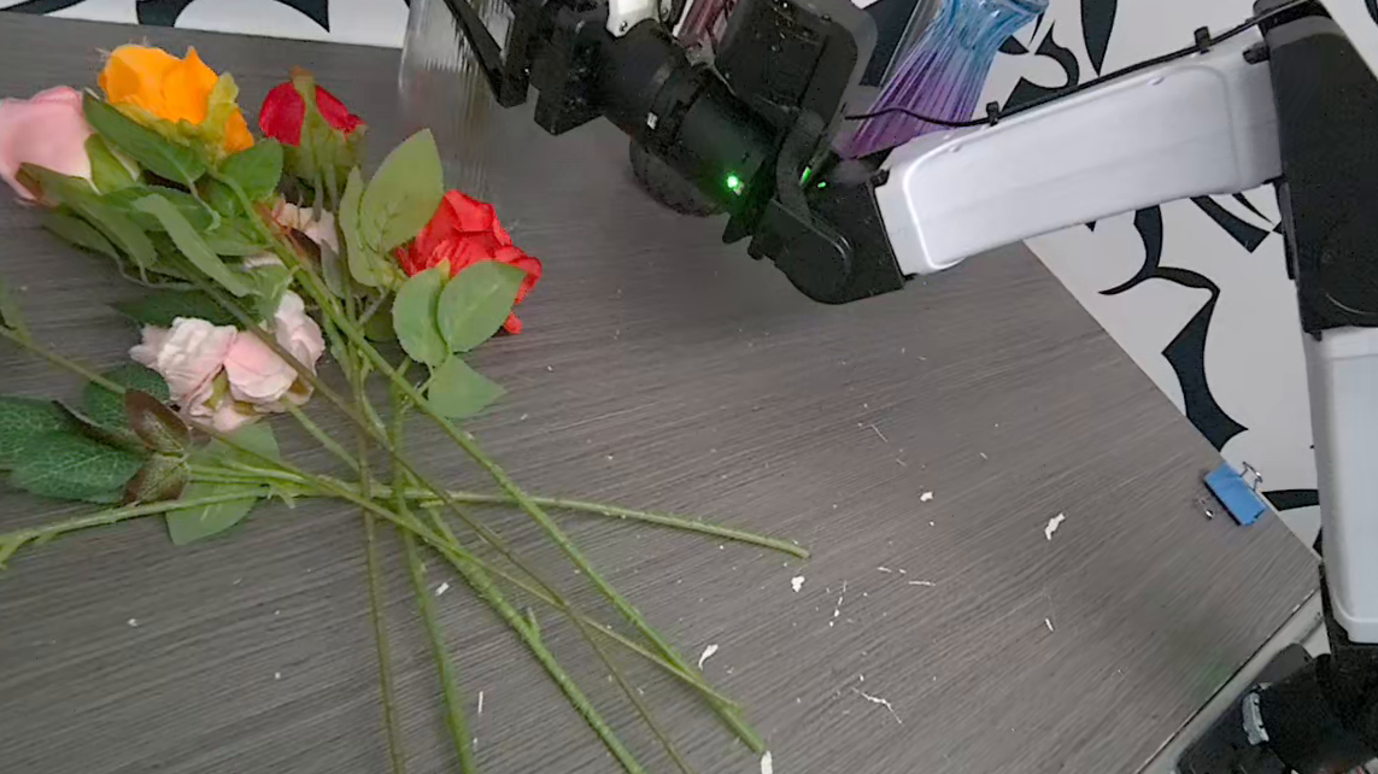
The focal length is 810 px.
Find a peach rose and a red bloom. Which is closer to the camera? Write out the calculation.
Peach rose: pixel (221, 365), depth ≈ 37.8 cm
Red bloom: pixel (462, 235), depth ≈ 45.9 cm
Comparison: 37.8 < 45.9
Closer: peach rose
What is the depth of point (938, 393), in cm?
66.4
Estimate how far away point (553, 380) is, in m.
0.504
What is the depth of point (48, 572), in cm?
32.9
